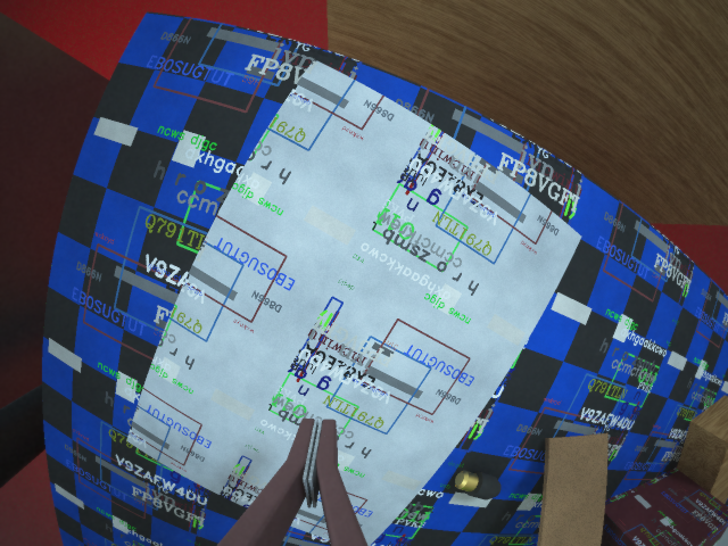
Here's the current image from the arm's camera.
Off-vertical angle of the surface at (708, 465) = 0°
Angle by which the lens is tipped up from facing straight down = 8°
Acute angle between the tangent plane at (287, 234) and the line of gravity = 90°
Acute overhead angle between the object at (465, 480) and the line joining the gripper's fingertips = 30°
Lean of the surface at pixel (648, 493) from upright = 0°
